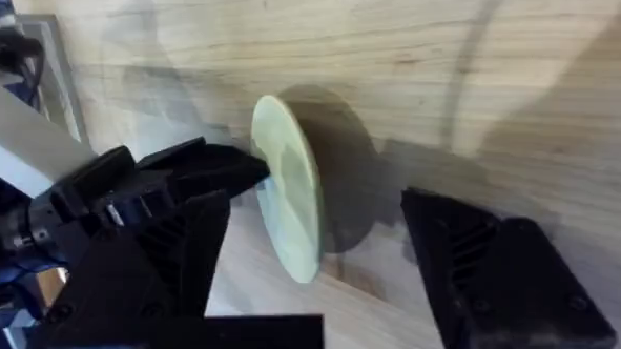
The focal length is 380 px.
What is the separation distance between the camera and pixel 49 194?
0.737ft

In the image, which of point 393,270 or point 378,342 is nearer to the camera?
point 393,270

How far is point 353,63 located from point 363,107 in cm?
2.4

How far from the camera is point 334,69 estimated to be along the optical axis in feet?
0.70

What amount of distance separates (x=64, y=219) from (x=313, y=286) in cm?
16.8

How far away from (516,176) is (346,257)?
0.12 metres

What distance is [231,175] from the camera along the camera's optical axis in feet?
0.81

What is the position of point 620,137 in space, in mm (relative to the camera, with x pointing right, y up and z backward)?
(113, 14, -139)

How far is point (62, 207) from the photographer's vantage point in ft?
0.75

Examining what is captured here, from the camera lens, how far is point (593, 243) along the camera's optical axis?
155 mm

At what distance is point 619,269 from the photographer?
0.497ft

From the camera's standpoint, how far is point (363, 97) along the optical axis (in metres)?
0.21

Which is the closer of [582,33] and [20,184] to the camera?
[582,33]

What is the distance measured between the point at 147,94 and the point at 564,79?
33.9 cm

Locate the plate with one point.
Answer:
(291,198)

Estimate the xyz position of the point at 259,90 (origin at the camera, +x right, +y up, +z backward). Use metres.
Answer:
(-0.035, 0.057, -0.261)

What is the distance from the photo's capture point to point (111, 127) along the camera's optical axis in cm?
44.9

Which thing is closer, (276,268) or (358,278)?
(358,278)
